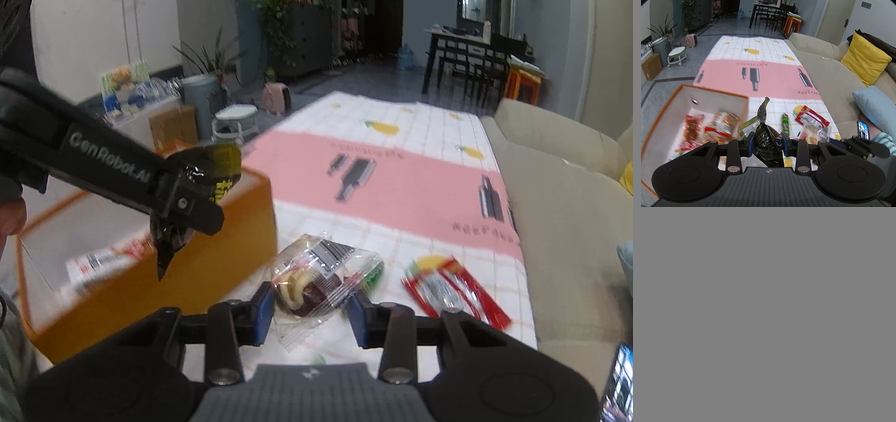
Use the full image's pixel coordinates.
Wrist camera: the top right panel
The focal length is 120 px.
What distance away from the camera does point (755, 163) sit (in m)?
0.296

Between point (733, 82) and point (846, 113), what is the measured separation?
1.836ft

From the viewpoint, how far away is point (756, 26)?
3.004 m

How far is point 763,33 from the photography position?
258.1cm

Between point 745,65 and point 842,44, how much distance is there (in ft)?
4.063

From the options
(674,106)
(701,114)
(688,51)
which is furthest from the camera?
(688,51)

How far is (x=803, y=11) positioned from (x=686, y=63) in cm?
287.1

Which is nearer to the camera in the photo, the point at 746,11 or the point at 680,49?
the point at 680,49

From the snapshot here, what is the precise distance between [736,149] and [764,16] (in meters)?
5.056

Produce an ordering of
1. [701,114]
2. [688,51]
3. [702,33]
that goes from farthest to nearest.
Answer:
[702,33]
[688,51]
[701,114]

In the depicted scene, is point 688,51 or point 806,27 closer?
point 688,51

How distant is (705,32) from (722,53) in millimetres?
2483

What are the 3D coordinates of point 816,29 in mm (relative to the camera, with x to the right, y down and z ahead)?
(1055, -1697, 2098)

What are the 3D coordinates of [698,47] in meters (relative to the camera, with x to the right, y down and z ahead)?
(-1.189, -0.988, 1.565)

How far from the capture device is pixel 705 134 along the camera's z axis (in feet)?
0.976

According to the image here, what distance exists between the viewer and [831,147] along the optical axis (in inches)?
3.15

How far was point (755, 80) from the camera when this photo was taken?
527 mm

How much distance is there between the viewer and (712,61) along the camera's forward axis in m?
0.585

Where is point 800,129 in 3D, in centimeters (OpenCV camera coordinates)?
(10.8, 8.1, 39.5)

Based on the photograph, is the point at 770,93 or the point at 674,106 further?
the point at 770,93

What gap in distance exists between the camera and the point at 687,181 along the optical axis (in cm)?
4.2

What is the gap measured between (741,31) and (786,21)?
1.133 m

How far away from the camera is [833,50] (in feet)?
3.426
